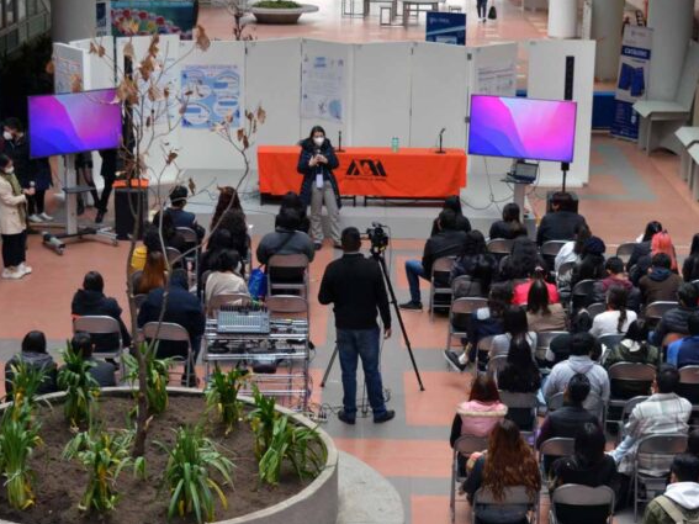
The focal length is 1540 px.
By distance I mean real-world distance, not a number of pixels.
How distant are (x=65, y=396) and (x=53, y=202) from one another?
32.5 ft

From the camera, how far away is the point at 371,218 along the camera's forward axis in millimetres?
20158

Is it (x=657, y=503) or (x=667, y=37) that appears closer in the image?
(x=657, y=503)

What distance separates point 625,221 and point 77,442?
39.3 feet

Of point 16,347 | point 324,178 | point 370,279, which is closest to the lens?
point 370,279

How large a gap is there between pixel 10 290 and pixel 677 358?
763cm

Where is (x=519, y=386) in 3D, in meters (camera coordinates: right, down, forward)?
(1.33, 0.97, 12.05)

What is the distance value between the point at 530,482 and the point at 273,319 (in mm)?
4215

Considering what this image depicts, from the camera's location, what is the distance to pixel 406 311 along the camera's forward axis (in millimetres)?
16343

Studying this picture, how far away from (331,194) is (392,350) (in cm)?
414

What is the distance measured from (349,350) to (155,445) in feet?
9.32

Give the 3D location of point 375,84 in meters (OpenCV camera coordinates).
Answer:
(0.36, -2.49, 21.76)

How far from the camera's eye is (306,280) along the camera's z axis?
1537 centimetres

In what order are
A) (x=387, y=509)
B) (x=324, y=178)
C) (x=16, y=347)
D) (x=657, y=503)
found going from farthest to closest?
1. (x=324, y=178)
2. (x=16, y=347)
3. (x=387, y=509)
4. (x=657, y=503)

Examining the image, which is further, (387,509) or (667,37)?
(667,37)

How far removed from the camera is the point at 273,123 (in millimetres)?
22078

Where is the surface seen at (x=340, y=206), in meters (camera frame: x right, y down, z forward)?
(-0.11, -0.73, 20.26)

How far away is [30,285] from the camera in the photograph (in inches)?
665

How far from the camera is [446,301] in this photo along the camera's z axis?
16077 millimetres

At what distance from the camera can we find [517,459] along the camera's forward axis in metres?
9.96

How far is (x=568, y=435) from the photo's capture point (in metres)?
10.8

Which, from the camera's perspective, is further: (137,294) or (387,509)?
(137,294)

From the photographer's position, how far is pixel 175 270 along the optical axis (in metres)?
13.7
